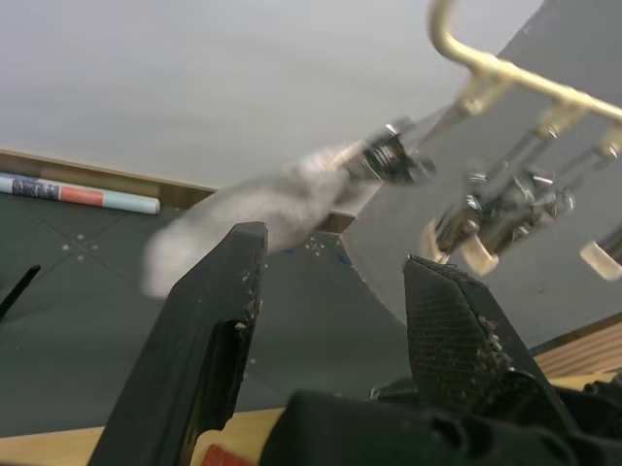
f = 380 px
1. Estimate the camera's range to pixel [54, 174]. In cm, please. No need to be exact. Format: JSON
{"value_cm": 83}
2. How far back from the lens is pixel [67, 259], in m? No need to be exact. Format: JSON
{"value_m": 0.78}
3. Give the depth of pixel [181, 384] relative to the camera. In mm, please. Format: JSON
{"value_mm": 53}
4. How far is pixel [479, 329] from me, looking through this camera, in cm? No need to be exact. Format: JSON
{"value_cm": 7}
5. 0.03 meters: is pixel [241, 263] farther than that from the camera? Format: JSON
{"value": true}
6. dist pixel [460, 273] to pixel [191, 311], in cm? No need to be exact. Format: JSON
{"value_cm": 6}
